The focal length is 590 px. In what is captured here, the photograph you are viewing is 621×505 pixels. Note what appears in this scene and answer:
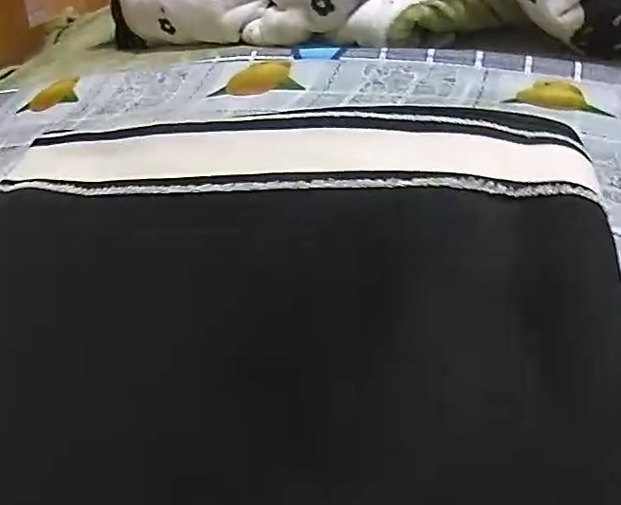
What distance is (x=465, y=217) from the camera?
184mm

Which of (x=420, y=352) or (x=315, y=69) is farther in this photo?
(x=315, y=69)

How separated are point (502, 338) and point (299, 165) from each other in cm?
11.3

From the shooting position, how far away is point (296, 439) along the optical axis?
0.14 meters

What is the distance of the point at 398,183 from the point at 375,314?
0.06 meters

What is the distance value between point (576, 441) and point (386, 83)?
391 millimetres

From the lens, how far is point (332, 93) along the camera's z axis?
464 mm

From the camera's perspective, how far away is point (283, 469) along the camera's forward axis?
5.23 inches

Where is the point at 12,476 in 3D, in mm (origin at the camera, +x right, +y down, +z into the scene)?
(-93, 60, 151)

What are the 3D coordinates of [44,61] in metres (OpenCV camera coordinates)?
(-0.435, -0.336, 0.856)

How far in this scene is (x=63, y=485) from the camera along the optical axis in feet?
0.47

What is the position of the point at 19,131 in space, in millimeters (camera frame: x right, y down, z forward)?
(-294, -139, 536)

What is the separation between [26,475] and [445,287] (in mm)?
135

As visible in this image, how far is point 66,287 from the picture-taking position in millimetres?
213

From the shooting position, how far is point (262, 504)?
0.13m

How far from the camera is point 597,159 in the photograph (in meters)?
0.34

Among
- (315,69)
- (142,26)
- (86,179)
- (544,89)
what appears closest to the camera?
(86,179)

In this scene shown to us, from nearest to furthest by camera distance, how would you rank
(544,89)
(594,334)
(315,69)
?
1. (594,334)
2. (544,89)
3. (315,69)

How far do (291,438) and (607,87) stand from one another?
430 millimetres

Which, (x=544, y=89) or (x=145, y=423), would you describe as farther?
(x=544, y=89)

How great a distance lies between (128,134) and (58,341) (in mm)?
139

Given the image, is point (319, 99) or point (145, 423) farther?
point (319, 99)

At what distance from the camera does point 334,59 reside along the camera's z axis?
0.52m
